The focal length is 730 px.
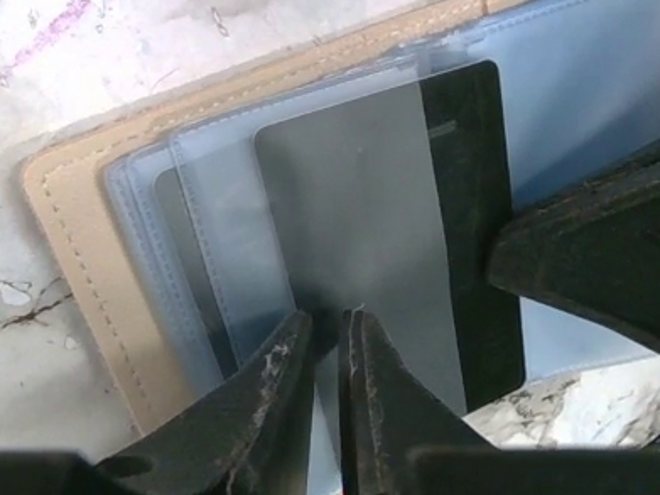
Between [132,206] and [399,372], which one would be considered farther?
[132,206]

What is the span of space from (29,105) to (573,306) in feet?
0.375

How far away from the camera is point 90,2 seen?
4.98 inches

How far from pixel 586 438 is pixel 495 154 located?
11.0 cm

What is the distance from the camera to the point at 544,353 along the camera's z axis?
0.623 feet

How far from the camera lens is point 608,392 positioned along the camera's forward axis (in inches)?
8.74

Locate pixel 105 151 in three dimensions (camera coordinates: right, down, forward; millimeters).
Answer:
(-41, -18, 134)

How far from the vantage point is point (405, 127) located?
150 millimetres

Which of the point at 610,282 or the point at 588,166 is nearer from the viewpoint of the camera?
the point at 610,282

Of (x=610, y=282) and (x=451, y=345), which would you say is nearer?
(x=610, y=282)

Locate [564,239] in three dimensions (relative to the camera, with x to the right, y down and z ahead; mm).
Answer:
(49, -2, 150)

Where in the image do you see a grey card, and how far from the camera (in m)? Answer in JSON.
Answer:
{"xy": [360, 218], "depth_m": 0.153}

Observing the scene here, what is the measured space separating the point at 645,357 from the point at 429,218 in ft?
0.336

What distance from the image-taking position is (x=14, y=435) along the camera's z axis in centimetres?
14.2

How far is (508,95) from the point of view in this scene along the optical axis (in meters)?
0.161

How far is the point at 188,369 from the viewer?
0.494 ft

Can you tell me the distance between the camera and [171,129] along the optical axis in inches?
5.46

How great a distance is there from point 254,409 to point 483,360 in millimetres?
99
